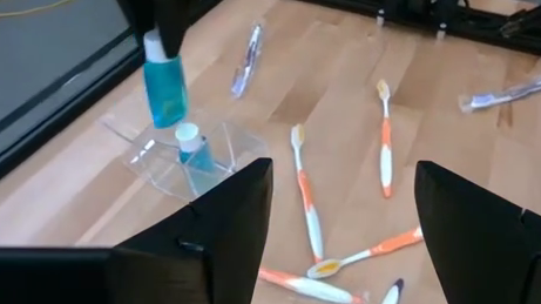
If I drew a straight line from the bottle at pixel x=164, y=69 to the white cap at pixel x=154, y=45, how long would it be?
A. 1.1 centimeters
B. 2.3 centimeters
B.
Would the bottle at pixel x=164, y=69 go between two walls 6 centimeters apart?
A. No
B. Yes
B.
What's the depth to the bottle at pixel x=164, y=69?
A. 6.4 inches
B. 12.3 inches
B.
